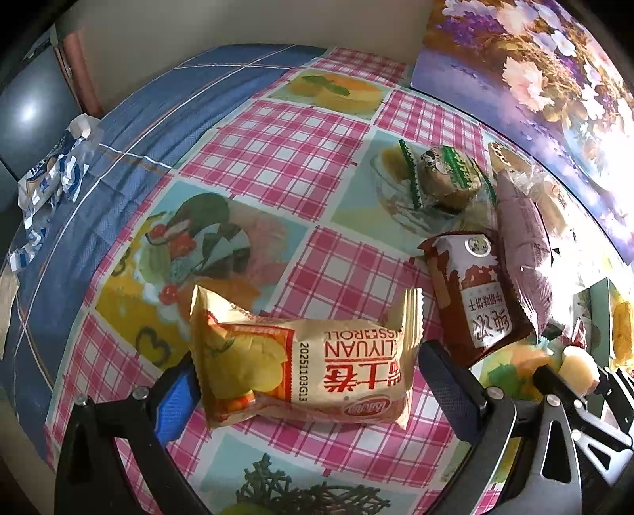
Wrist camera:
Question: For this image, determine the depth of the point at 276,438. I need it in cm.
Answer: 9.9 cm

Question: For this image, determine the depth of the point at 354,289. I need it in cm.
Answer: 13.2 cm

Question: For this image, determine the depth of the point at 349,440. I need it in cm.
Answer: 10.0 cm

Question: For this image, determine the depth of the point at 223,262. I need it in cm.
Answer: 13.4 cm

